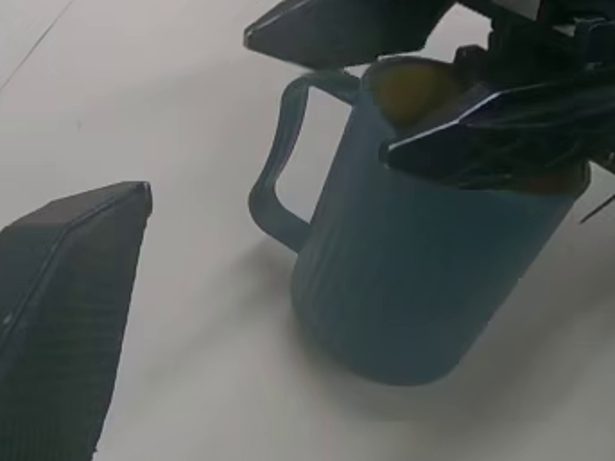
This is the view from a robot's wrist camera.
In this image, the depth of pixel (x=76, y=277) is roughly 75 mm.
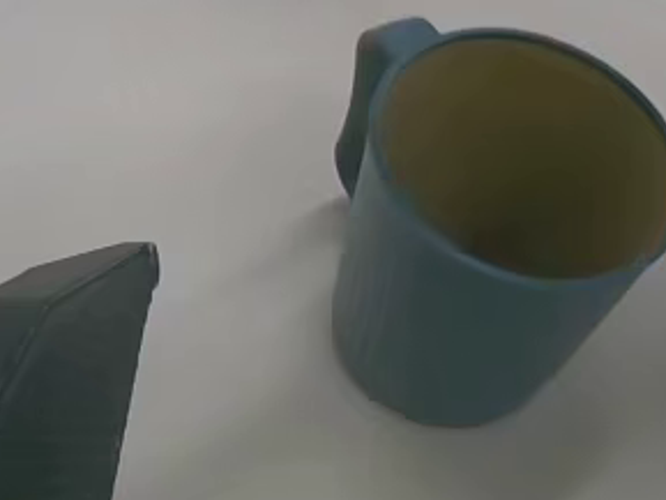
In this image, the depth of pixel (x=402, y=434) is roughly 257 mm.
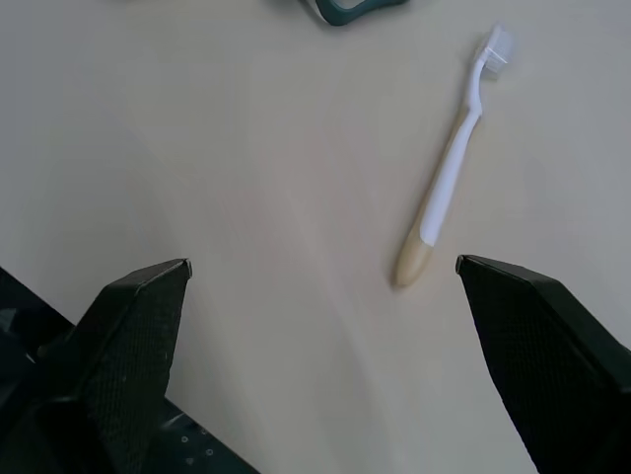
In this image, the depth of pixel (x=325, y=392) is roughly 165 mm.
